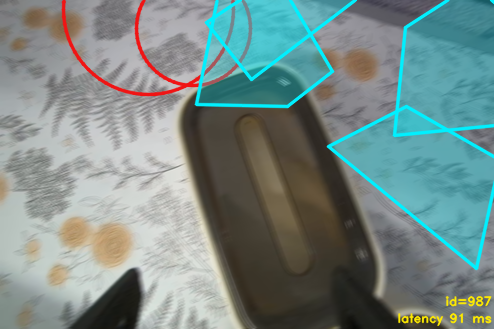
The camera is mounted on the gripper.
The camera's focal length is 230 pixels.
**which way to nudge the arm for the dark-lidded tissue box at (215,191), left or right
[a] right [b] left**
b

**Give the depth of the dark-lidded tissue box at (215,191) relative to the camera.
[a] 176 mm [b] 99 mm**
a

